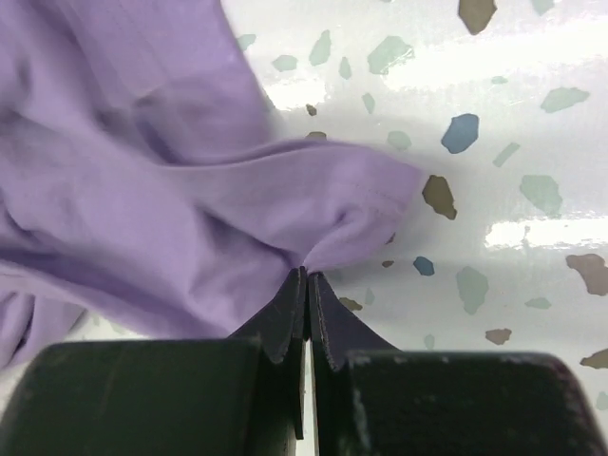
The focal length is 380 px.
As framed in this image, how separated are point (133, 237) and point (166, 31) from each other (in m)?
0.099

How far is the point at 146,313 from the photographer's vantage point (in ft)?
0.584

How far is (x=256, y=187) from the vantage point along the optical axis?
15.3cm

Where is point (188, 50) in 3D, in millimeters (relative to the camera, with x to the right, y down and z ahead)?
(-57, -85, 173)

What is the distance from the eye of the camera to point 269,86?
0.551ft

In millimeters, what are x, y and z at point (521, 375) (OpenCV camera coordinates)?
(18, 12, 32)

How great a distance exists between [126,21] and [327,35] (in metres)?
0.101

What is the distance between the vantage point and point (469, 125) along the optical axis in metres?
0.142

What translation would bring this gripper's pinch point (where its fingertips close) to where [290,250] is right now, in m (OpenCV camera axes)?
(-0.008, -0.011, 0.009)

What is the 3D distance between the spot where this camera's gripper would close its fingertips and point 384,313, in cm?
4.8

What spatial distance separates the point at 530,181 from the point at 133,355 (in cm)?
14.8

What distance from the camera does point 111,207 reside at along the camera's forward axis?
0.607ft

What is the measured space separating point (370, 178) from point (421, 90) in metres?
0.042

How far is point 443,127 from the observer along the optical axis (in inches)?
5.75

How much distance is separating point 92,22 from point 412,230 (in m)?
0.185

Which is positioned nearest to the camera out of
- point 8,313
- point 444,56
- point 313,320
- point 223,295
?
point 313,320

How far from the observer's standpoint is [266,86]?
16.9cm

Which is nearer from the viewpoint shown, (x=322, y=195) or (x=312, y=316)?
(x=312, y=316)

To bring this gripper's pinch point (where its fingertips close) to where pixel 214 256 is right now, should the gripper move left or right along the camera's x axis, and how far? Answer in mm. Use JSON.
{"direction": "left", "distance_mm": 42}

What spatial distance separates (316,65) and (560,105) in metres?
0.094

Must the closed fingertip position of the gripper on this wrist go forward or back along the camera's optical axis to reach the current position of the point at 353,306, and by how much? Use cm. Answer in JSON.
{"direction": "forward", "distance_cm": 3.0}

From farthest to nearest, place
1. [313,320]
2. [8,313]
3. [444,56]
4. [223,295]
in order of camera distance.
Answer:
[8,313]
[223,295]
[444,56]
[313,320]

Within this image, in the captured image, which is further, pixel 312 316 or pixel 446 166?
pixel 446 166

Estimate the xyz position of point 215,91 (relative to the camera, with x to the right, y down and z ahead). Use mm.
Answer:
(-44, -65, 171)

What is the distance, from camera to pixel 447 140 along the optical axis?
14.7 cm

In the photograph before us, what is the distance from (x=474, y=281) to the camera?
6.15 inches

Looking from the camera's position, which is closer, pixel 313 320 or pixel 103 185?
pixel 313 320
